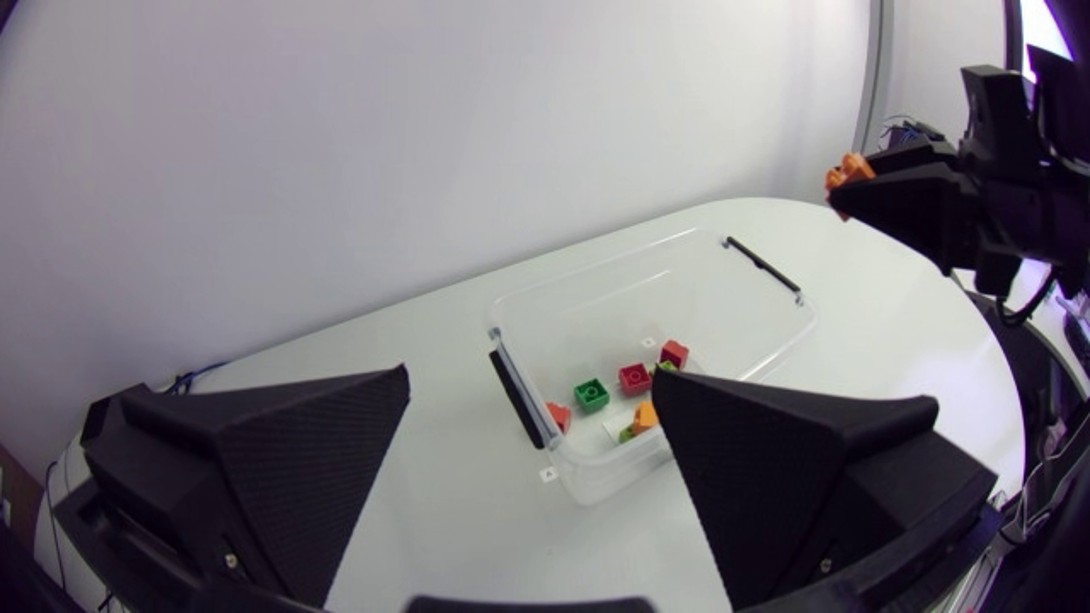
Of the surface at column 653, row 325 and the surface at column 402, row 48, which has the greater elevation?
The surface at column 402, row 48.
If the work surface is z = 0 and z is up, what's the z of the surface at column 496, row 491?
0.0 centimeters.
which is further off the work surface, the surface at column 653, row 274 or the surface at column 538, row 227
The surface at column 653, row 274.
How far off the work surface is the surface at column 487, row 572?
0.0 centimeters.
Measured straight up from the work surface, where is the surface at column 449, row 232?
9.6 centimeters.
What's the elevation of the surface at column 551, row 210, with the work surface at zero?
7.8 centimeters.
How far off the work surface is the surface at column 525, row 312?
15.5 centimeters.
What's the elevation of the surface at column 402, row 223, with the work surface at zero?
13.7 centimeters.
